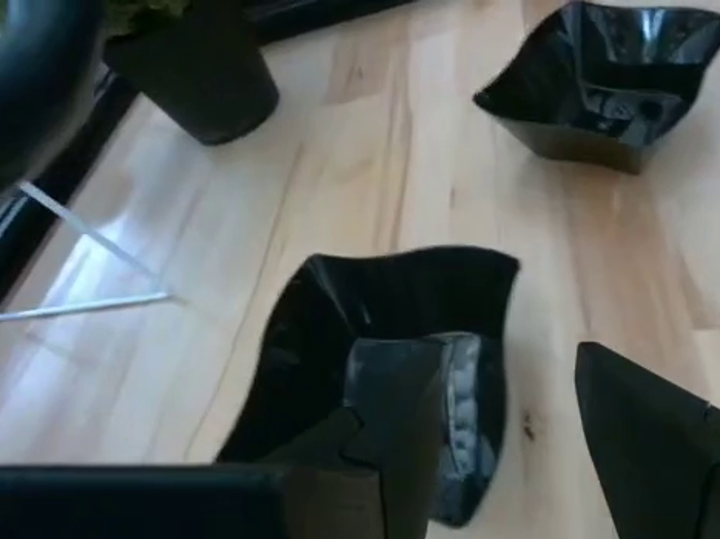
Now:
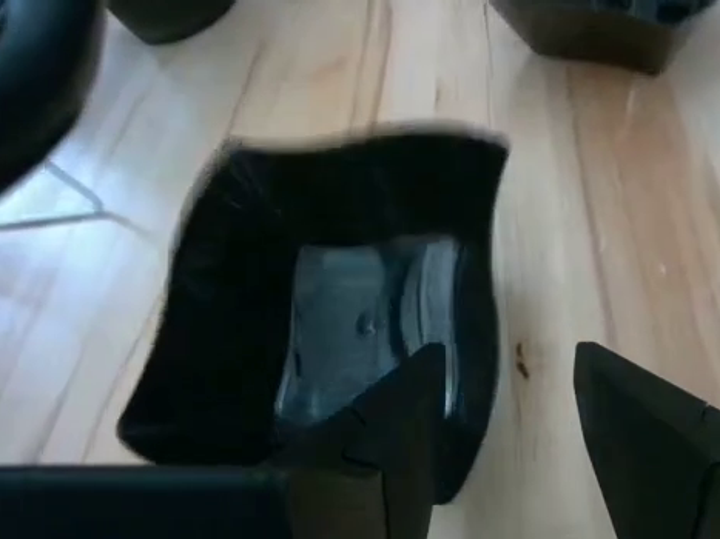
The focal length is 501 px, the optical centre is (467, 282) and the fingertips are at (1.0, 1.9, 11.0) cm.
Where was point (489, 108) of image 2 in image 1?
[496, 204]
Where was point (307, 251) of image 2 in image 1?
[359, 343]
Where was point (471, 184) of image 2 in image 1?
[489, 288]
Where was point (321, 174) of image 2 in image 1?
[373, 276]
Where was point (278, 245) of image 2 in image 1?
[338, 337]
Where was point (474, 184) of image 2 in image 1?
[492, 288]
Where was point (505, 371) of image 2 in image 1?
[514, 432]
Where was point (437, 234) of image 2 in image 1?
[462, 331]
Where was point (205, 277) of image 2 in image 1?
[283, 362]
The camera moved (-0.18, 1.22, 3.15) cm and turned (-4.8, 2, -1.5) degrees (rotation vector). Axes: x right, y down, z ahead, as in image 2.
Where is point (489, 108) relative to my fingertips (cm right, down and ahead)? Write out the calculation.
Same point in image 1: (496, 204)
Lens distortion: small
Corrected for the turn = (496, 204) rotated by (4.8, -2, 1.5) degrees = (481, 161)
Parallax in y = 161 - 108 = 53 px
Pixels from centre = 161 - 282 = -121 px
Depth = (focal length * move down - pixels from centre * move ahead) / parallax = (501 * 1.22 - (-121) * 3.15) / 53 = (611.22 - (-381.15)) / 53 = 992.37 / 53 = 18.7 cm
Right of the camera = (x - centre x) * depth / focal length = (489 - 467) * 18.7 / 501 = 0.8 cm
Down from the camera = (y - centre y) * depth / focal length = (108 - 282) * 18.7 / 501 = -6.5 cm
From the fingertips = (right, down, depth) - fingertips = (0.8, -6.5, 18.7) - (1.0, 1.9, 11.0) = (-0.2, -8.4, 7.7) cm
Would the fingertips close on that exact spot? no
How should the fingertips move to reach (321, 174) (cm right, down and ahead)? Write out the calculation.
Same point in image 1: (373, 276)
Lens distortion: small
Corrected for the turn = (373, 276) rotated by (4.8, -2, 1.5) degrees = (355, 231)
Parallax in y = 231 - 174 = 57 px
Pixels from centre = 231 - 282 = -51 px
Depth = (focal length * move down - pixels from centre * move ahead) / parallax = (501 * 1.22 - (-51) * 3.15) / 57 = (611.22 - (-160.65)) / 57 = 771.87 / 57 = 13.5 cm
Right of the camera = (x - centre x) * depth / focal length = (321 - 467) * 13.5 / 501 = -3.9 cm
Down from the camera = (y - centre y) * depth / focal length = (174 - 282) * 13.5 / 501 = -2.9 cm
From the fingertips = (right, down, depth) - fingertips = (-3.9, -2.9, 13.5) - (1.0, 1.9, 11.0) = (-4.9, -4.8, 2.5) cm
Would the fingertips close on that exact spot? no
